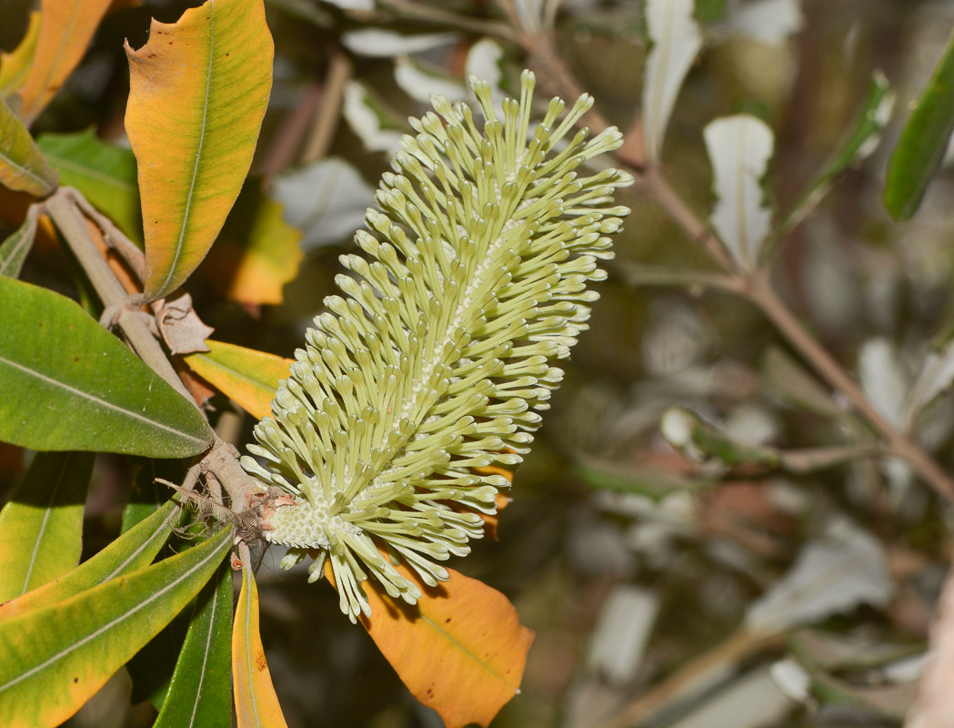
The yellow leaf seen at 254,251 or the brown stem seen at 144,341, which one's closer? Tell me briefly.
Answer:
Going with the brown stem.
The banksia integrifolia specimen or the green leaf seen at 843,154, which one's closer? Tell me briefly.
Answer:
Going with the banksia integrifolia specimen.
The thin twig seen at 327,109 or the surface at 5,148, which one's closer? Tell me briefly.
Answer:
Going with the surface at 5,148.
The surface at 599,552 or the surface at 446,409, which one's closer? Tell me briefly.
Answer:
Going with the surface at 446,409.
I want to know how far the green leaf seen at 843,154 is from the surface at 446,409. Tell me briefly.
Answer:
Best guess: 5.8 in.
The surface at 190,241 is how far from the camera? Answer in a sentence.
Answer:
The surface at 190,241 sits about 8.1 in away.
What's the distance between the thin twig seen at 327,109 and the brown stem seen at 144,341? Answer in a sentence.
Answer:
I'd say 5.8 in.
